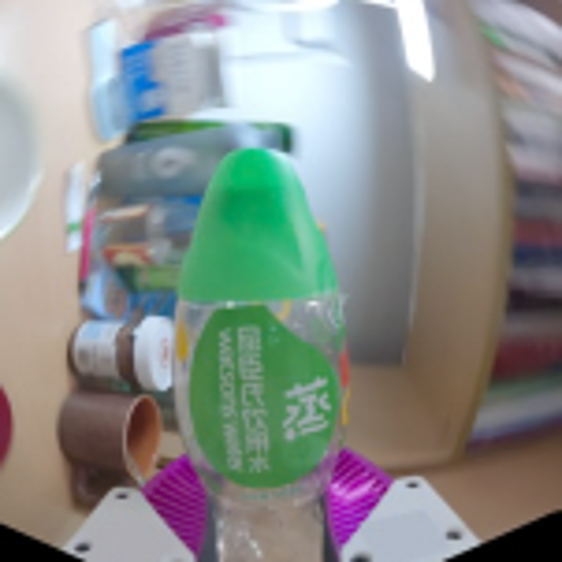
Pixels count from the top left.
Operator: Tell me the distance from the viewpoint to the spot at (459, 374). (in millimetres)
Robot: Roughly 345 millimetres.
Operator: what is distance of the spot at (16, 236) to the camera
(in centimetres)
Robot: It's roughly 21.9 centimetres from the lens.
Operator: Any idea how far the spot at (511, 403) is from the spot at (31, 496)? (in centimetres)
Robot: About 57.8 centimetres.
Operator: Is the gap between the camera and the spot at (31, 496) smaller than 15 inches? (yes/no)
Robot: Yes.
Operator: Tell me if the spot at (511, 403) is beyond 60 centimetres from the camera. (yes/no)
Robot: No.
